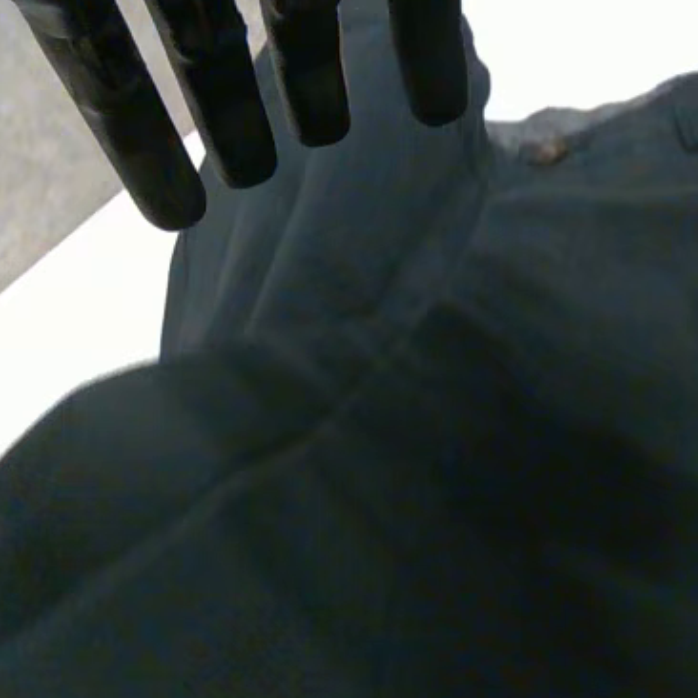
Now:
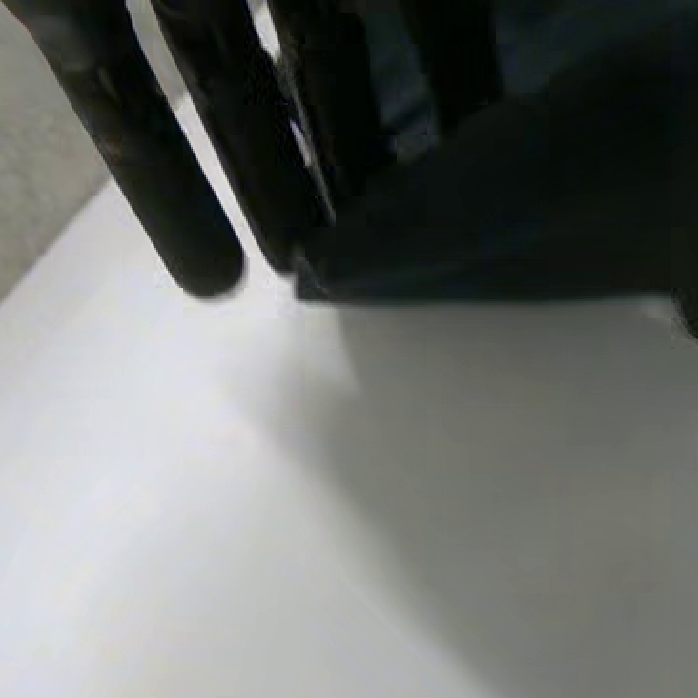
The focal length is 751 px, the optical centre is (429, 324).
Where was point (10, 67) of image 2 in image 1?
out of view
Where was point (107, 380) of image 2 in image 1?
out of view
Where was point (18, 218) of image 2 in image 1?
out of view
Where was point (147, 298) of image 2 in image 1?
out of view
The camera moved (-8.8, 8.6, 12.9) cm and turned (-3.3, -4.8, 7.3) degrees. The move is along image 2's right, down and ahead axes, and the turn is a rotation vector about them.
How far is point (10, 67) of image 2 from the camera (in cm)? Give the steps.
Same point in image 1: out of view, so can't triangulate
Depth ≈ 49.9 cm
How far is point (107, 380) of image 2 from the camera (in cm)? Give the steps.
Same point in image 1: out of view, so can't triangulate
Depth ≈ 32.2 cm
